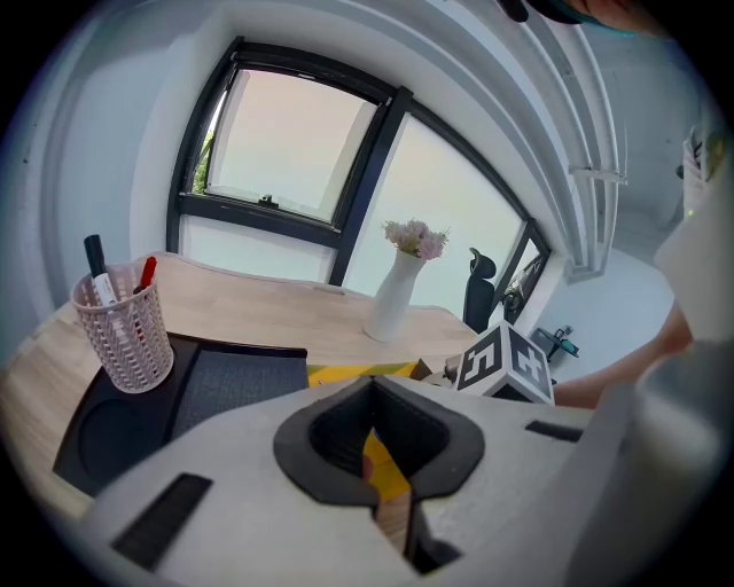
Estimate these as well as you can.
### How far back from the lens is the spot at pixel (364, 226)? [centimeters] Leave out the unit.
96.6

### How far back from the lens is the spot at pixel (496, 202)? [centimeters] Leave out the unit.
116.9

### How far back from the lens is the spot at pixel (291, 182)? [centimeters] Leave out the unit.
83.6

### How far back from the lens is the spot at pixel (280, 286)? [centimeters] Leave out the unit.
52.8

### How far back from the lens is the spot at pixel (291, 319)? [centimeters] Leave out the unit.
40.3

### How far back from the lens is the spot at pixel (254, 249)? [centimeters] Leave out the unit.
80.0

